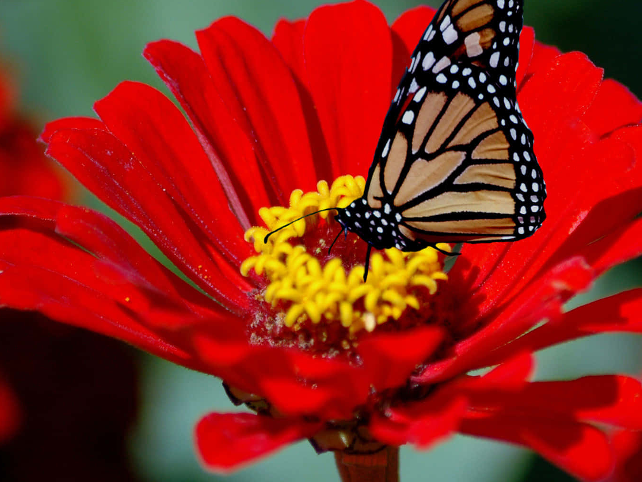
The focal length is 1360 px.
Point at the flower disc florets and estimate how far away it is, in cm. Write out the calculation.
Pixel: (335, 268)
Edges: (247, 232), (422, 302)
Size in the image = √((422 - 247)² + (302 - 232)²) = 188 px
Physical size ≈ 3.4 cm
Depth = focal length × physical size / size in the image = 1360 × 3.4 / 188 = 24.6 cm
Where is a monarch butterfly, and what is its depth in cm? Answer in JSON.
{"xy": [455, 131], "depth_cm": 25.2}
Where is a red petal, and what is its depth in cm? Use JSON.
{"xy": [108, 246], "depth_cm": 21.9}
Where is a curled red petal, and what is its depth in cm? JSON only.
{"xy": [67, 288], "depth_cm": 22.4}
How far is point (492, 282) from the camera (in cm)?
26.2
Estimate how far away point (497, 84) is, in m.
0.242
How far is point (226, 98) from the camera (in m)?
0.267
